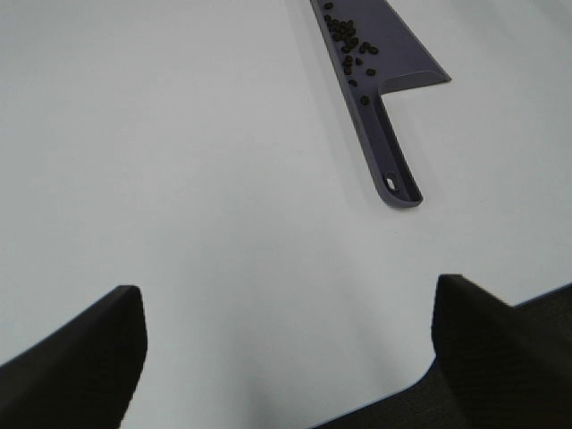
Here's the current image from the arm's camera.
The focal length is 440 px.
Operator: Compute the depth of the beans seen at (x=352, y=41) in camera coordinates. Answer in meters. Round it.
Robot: 0.47 m
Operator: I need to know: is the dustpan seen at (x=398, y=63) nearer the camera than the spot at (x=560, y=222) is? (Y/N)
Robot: N
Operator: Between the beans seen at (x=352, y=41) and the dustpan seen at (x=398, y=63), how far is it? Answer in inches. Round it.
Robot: 2 in
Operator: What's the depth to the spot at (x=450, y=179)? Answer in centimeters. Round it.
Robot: 40 cm
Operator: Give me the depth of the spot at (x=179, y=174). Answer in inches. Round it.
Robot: 16 in
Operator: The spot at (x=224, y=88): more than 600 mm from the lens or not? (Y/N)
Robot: N
